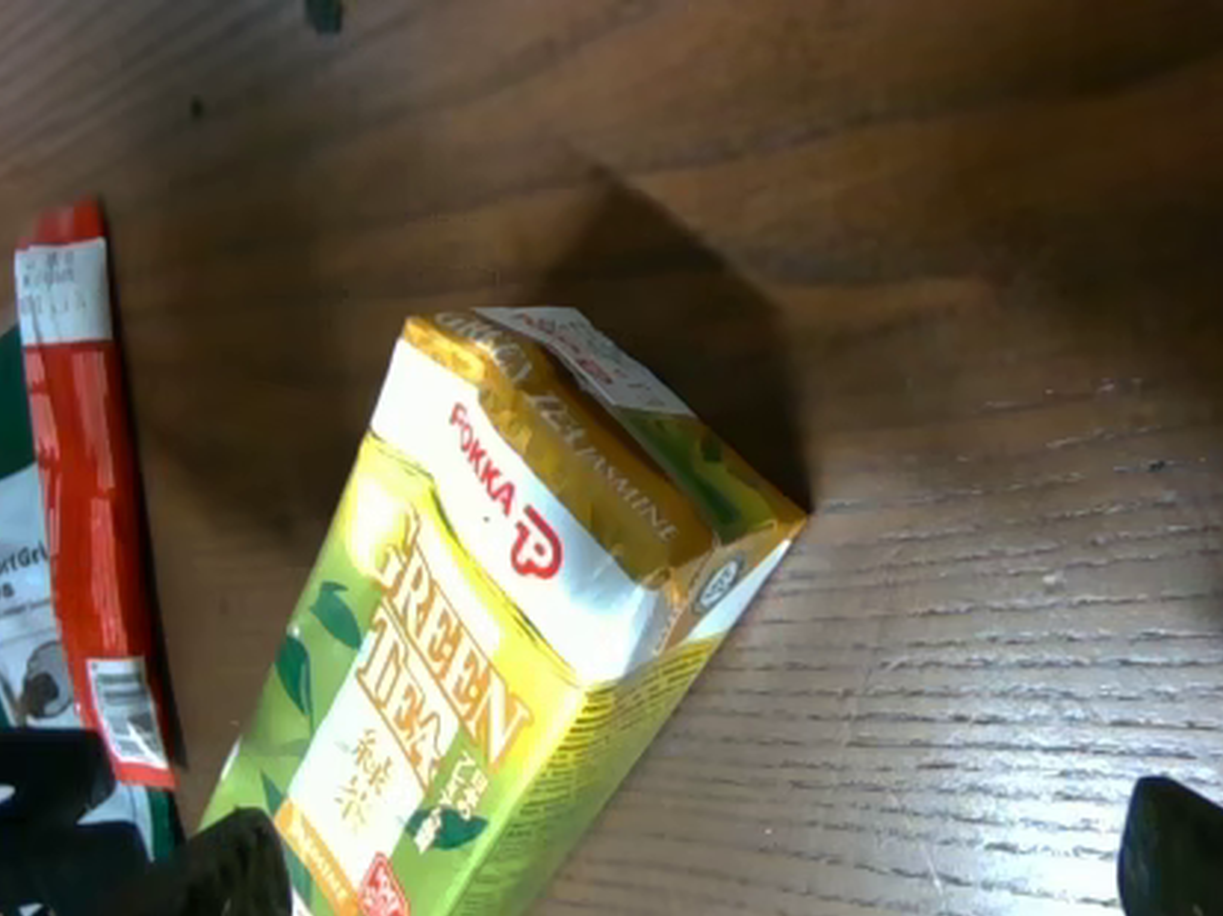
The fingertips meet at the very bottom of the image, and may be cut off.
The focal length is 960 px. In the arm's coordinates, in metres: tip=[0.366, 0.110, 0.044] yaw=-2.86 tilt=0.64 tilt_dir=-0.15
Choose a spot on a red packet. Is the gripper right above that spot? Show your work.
Red packet: pixel (60, 264)
Going straight down, the gripper lands at: (895, 710)
Error right in the picture ≈ -0.221 m
Error up in the picture ≈ 0.073 m
Picture right, in the arm's axes = (cos(yaw), sin(yaw)) = (cos(-2.86), sin(-2.86)) = (-0.961, -0.278)
Picture up, in the arm's axes = (-sin(yaw), cos(yaw)) = (0.278, -0.961)
Move = error right × picture right + error up × picture up = -0.221 × (-0.961, -0.278) + 0.073 × (0.278, -0.961) = (0.233, -0.009) m
Goal = tip + move = (0.366, 0.110) + (0.233, -0.009) = (0.599, 0.101) m
Distance to move = √(0.233² + (-0.009)²) = 0.233 m
Lined up (within 0.02 m)? 0.233 ≥ 0.02, so no
